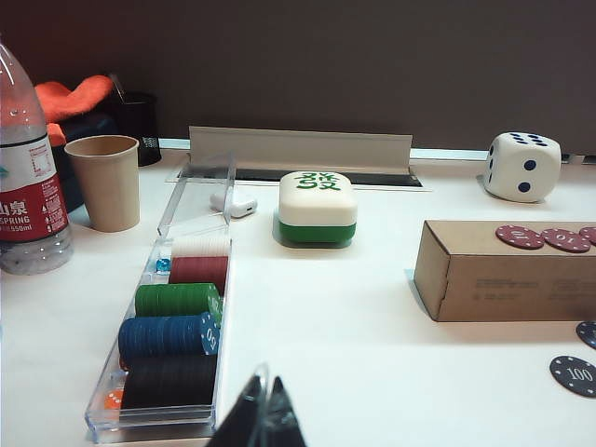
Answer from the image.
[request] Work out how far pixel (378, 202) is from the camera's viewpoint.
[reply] about 58.7 centimetres
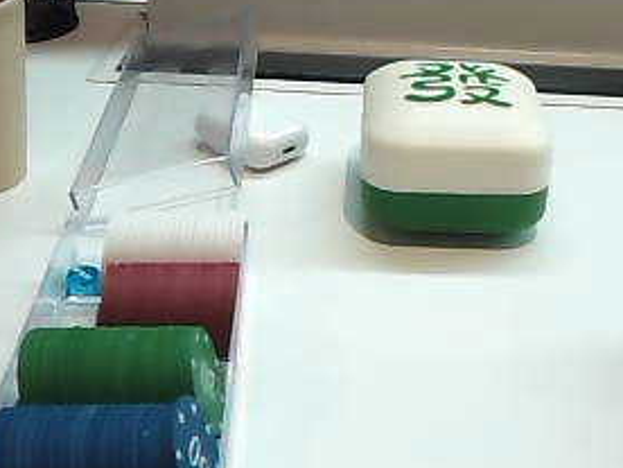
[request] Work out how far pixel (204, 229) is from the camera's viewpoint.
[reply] about 39.7 centimetres
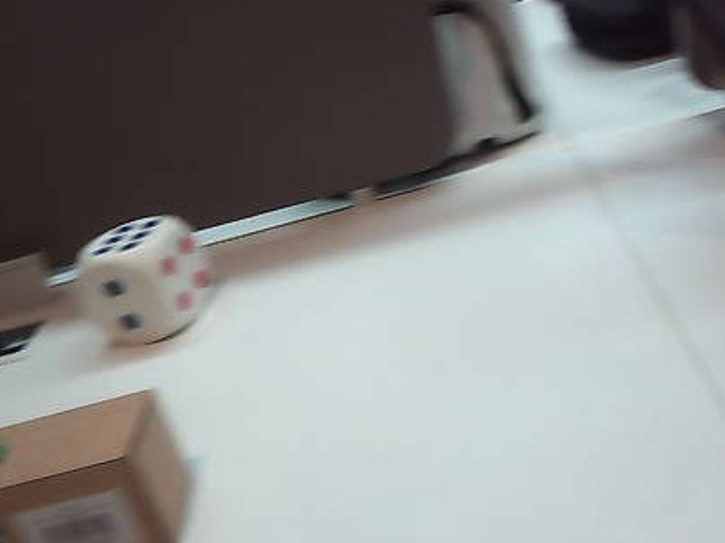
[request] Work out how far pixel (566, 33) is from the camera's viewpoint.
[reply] about 115.9 centimetres
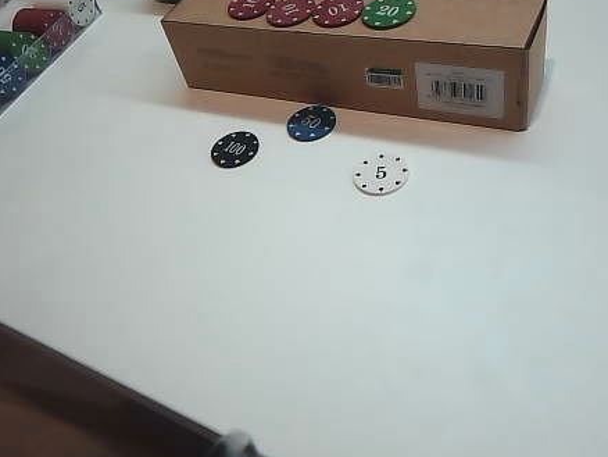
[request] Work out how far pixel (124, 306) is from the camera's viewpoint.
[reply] about 41.2 centimetres
